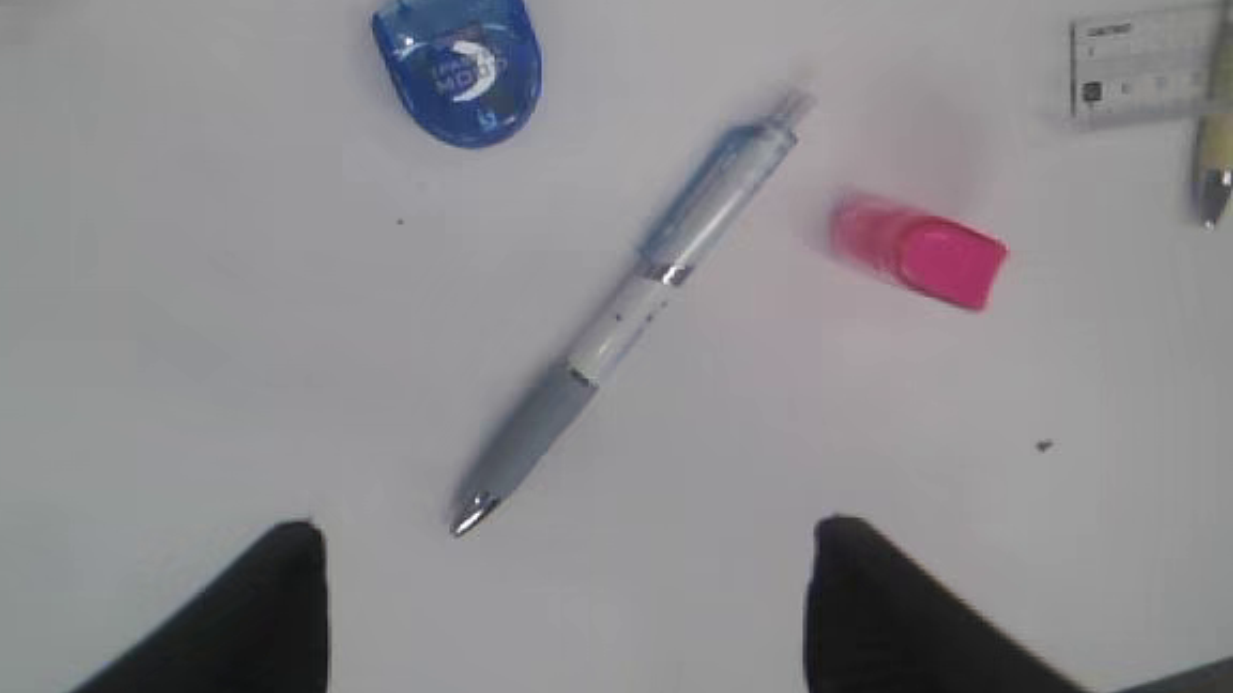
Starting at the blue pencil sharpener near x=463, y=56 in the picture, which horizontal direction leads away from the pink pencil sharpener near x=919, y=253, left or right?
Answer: left
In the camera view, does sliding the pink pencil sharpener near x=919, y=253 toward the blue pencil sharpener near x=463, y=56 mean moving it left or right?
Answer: left
